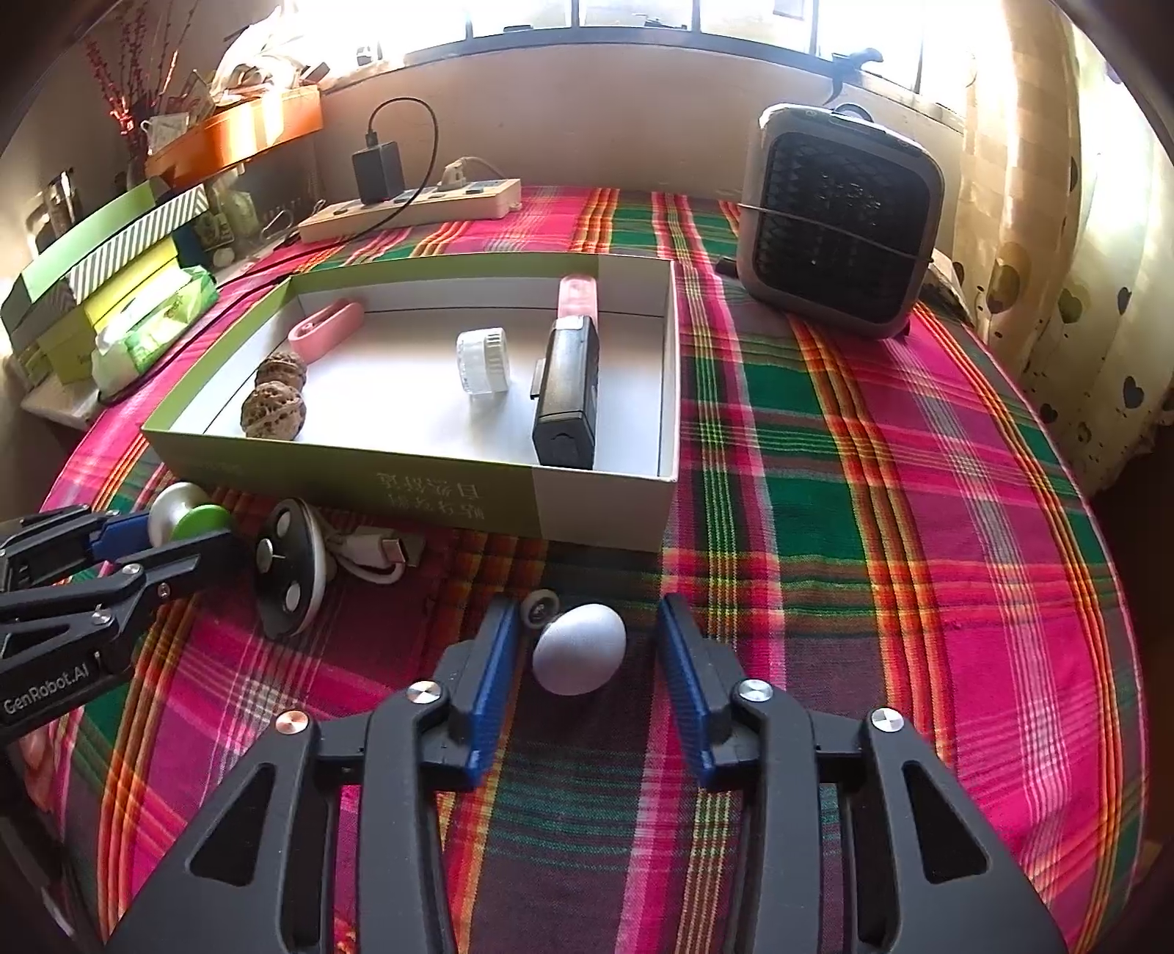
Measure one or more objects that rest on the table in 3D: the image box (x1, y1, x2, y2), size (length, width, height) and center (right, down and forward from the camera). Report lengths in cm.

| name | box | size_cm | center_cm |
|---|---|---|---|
| white egg-shaped object | [532, 604, 626, 696] | [2.3, 1.7, 2.2] | [-0.2, 4.6, 10.8] |

